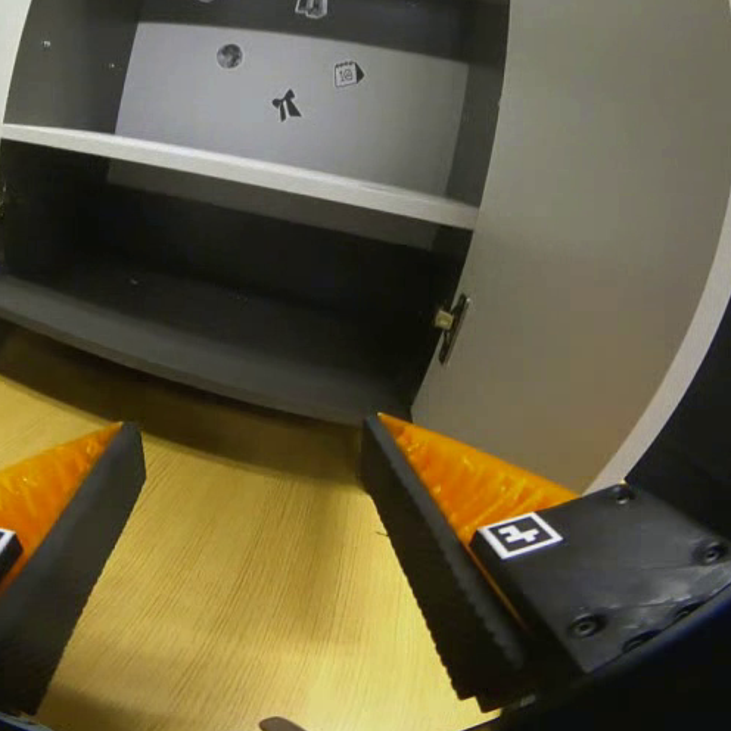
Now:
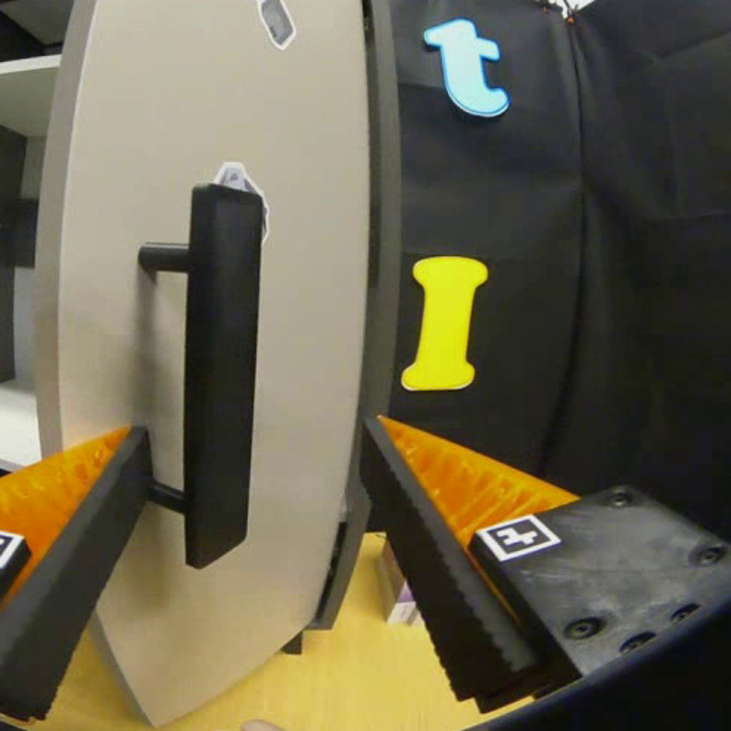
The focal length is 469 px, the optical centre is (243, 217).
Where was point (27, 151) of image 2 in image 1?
out of view
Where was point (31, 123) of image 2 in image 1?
out of view
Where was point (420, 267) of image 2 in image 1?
hidden
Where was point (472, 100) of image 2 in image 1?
out of view
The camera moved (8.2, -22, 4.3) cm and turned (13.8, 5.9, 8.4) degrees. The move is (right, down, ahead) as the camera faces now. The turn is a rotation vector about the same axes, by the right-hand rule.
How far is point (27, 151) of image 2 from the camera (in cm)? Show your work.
Match in image 1: out of view, so can't triangulate
Depth ≈ 66.5 cm
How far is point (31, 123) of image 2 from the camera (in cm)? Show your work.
Match in image 1: out of view, so can't triangulate
Depth ≈ 58.9 cm
